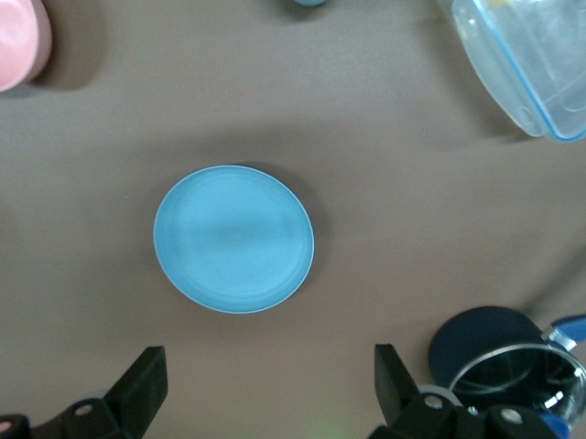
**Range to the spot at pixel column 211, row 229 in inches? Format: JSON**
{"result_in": 17.8}

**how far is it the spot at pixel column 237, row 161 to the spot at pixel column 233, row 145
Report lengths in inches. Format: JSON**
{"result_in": 0.7}

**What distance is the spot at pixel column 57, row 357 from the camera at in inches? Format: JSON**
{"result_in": 21.1}

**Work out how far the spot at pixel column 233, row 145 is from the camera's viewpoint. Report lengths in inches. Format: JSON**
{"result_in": 16.5}

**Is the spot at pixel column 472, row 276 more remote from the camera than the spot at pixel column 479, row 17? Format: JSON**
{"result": true}

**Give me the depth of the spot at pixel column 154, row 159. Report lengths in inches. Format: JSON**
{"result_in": 16.8}

